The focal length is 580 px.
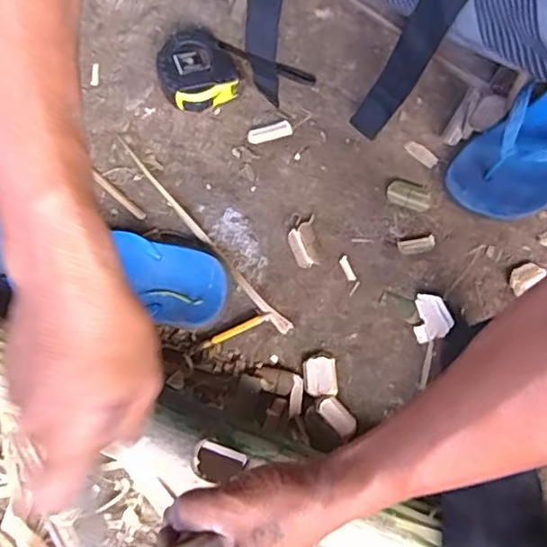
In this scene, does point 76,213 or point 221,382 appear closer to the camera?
point 76,213

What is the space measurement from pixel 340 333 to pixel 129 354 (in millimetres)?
328

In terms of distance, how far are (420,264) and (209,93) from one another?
28.6 cm

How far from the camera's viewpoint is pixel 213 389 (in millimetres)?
580

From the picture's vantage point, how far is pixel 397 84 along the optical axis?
51.4cm

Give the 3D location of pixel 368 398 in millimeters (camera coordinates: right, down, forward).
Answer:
(94, 123, 575)

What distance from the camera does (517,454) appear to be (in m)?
0.287

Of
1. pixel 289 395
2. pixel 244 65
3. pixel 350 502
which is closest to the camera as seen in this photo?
pixel 350 502

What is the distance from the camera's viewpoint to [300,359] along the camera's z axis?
1.929 feet

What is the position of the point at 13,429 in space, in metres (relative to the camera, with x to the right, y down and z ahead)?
(-0.247, 0.148, 0.552)

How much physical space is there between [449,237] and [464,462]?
0.352 meters

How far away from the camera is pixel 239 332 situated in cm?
58.9

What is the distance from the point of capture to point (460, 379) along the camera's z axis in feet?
1.009

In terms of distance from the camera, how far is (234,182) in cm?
62.4

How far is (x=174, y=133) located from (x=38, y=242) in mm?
390

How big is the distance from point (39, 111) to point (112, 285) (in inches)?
3.45

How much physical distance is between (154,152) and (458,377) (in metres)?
0.440

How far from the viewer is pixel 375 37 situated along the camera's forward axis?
663 mm

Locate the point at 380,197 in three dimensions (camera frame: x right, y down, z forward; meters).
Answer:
(0.114, -0.082, 0.623)

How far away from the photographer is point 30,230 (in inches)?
10.85

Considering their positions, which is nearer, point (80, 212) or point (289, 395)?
point (80, 212)

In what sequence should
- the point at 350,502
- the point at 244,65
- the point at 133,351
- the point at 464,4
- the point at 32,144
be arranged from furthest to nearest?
the point at 244,65
the point at 464,4
the point at 350,502
the point at 133,351
the point at 32,144

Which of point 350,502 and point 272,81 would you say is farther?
point 272,81
